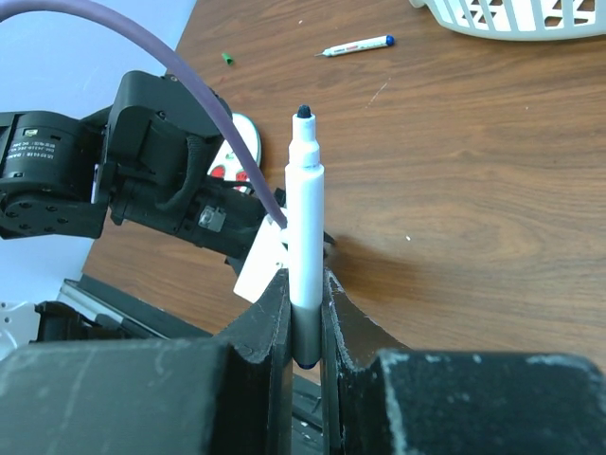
Q: Please report the distance between the lens and point x=295, y=266. Use millimetres. No need to be exact.
A: It's roughly 101 mm from the lens.
Q: closer to camera: the sharply focused white-barrelled marker pen at x=305, y=228 or point x=382, y=247?
A: The sharply focused white-barrelled marker pen at x=305, y=228 is the nearer one.
Q: Give the depth of point x=377, y=258 relative to the camera. Use millimetres. No need to be exact.
A: 378 mm from the camera.
Q: point x=579, y=335 or point x=130, y=303 nearer to camera
A: Point x=579, y=335, by the look of it.
